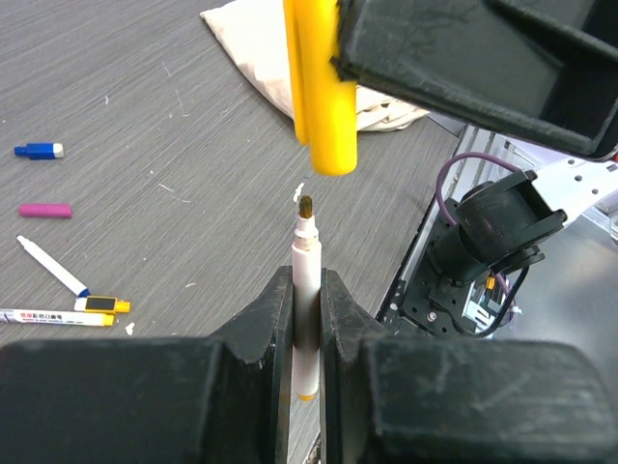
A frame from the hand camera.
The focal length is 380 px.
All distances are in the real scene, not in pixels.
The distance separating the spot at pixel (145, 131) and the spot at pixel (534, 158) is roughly 0.611 m.
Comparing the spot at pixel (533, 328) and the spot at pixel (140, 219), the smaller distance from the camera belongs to the spot at pixel (140, 219).
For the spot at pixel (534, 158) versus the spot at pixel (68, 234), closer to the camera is the spot at pixel (68, 234).
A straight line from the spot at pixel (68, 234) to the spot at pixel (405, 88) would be 0.369 m long.
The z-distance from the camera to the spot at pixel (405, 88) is 0.079 m.
